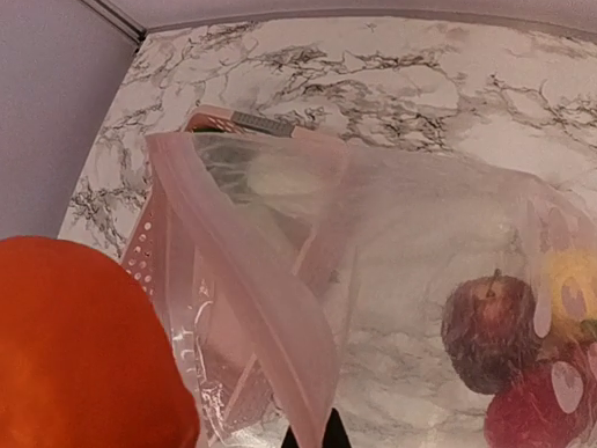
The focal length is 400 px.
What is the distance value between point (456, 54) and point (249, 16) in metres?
0.340

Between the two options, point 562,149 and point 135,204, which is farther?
point 135,204

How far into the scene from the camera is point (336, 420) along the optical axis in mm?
87

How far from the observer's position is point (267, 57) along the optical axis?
1.683 feet

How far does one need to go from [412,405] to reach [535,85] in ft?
1.083

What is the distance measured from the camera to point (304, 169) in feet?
1.213

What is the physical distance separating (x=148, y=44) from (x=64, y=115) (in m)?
0.216

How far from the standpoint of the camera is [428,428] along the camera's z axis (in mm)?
303

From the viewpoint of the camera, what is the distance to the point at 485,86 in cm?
36.2

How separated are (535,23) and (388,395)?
0.417m

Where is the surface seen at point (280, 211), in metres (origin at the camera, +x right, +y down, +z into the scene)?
(-0.016, -0.011, 0.347)

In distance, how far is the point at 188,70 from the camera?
23.24 inches

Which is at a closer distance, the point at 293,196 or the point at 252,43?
the point at 293,196

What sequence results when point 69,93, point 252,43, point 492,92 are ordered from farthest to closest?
point 69,93
point 252,43
point 492,92

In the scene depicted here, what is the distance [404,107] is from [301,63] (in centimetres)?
15.8

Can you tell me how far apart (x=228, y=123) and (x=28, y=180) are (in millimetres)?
502

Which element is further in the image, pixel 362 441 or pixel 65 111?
pixel 65 111

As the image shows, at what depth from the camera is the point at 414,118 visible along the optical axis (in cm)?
38.9

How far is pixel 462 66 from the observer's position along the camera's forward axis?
0.378 m

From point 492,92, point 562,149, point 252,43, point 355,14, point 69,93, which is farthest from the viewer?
point 69,93

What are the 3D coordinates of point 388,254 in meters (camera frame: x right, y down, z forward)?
(0.079, 0.026, 0.345)

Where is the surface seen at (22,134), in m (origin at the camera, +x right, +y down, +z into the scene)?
(-0.516, -0.167, 0.612)

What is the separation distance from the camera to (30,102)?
610mm
